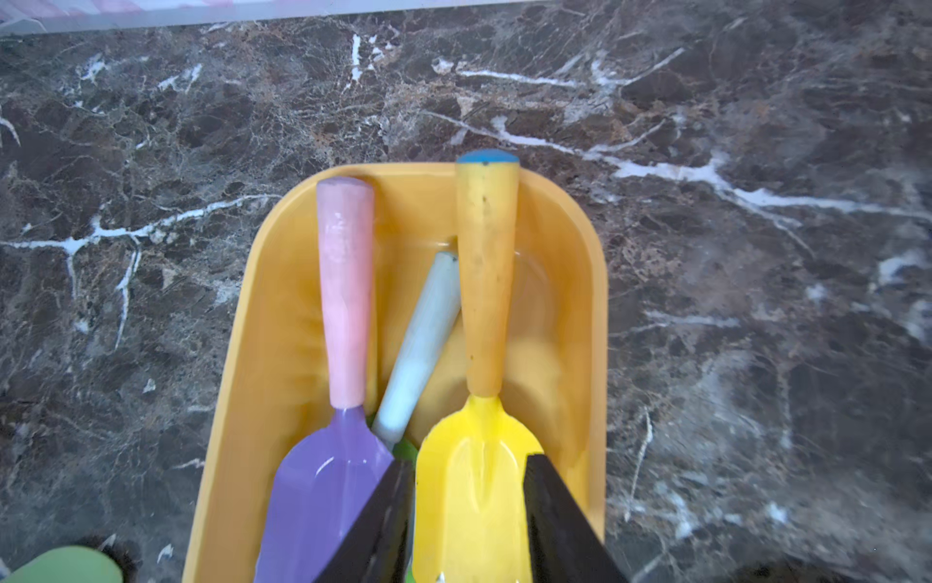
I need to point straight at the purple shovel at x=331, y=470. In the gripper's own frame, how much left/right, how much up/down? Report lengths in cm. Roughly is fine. 6 centimeters left / 5 centimeters down.
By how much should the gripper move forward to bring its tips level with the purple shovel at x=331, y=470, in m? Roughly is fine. Roughly 0.04 meters.
